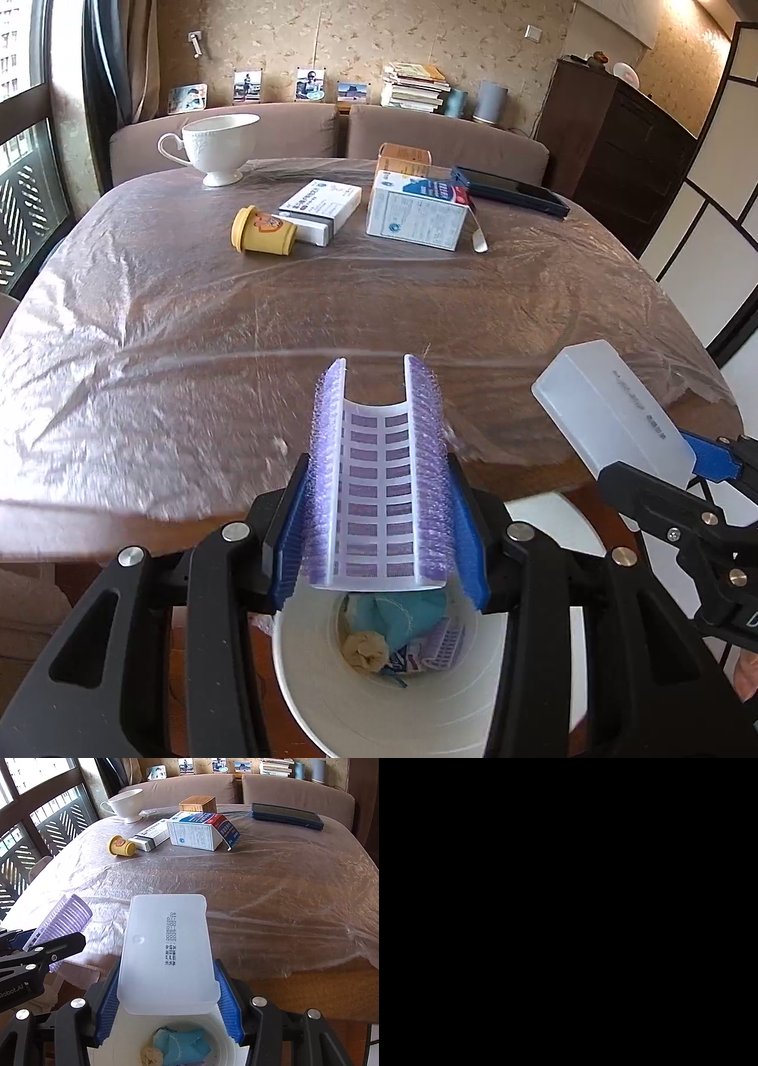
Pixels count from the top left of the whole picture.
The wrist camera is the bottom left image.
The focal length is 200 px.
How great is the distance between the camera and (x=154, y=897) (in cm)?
13.7

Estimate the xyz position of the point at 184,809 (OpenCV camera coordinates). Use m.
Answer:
(-0.005, -0.172, 0.298)

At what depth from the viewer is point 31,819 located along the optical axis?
32.18 inches

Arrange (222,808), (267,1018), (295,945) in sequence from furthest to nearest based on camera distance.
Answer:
(222,808) > (295,945) > (267,1018)

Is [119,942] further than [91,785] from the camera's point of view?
No

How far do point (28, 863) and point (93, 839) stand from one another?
102.0 centimetres

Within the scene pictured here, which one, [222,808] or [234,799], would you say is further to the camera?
[234,799]

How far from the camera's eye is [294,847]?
0.881 feet

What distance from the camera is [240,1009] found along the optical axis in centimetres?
7.2

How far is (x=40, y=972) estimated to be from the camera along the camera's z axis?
0.287 ft

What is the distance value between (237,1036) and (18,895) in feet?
4.660

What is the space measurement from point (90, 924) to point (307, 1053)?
0.788 feet

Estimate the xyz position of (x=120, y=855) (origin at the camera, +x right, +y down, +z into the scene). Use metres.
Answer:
(-0.118, -0.100, 0.317)

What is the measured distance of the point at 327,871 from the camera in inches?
8.91

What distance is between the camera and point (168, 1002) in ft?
0.293

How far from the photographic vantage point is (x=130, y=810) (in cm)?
39.0

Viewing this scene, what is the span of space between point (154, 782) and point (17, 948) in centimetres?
154.9

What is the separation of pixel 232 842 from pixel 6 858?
4.322 feet

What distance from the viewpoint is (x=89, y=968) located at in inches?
7.04

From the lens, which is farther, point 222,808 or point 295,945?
point 222,808

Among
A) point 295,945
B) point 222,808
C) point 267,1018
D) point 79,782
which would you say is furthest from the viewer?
point 79,782

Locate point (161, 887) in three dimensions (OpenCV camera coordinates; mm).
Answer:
(-34, -31, 242)

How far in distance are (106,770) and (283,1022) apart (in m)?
1.745
